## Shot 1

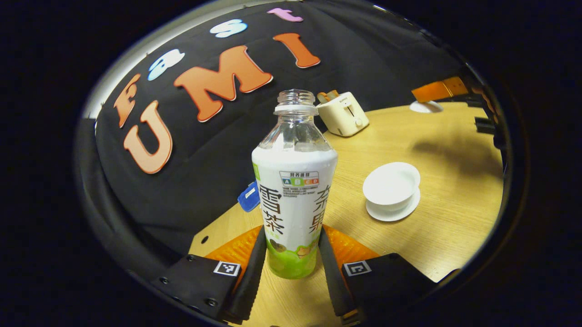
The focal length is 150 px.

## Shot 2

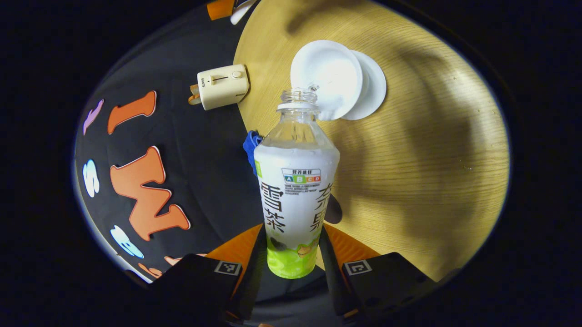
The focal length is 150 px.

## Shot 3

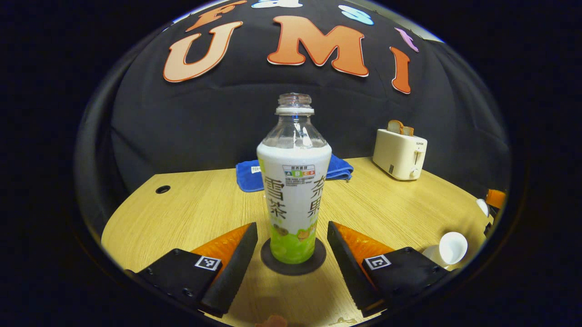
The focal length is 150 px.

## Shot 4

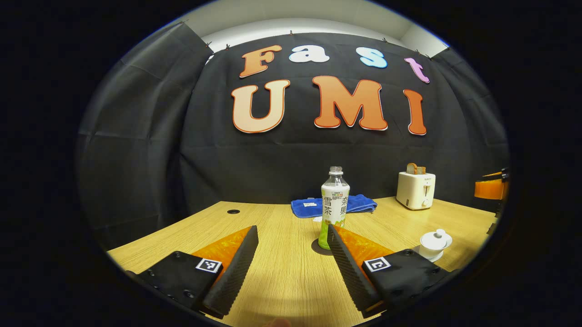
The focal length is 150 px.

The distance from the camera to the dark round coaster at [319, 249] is 29cm.
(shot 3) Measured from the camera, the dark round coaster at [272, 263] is 15cm away.
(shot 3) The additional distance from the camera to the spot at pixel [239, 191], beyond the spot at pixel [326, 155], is 27cm.
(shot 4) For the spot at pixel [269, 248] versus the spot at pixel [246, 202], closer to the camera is the spot at pixel [269, 248].
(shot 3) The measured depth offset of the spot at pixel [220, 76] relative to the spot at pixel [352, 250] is 21cm.
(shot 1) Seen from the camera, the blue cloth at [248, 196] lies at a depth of 50cm.
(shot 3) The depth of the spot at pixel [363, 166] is 48cm.
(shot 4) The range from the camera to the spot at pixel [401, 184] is 53cm.
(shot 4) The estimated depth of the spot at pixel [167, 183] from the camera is 60cm.
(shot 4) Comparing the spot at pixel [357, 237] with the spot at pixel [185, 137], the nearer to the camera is the spot at pixel [357, 237].
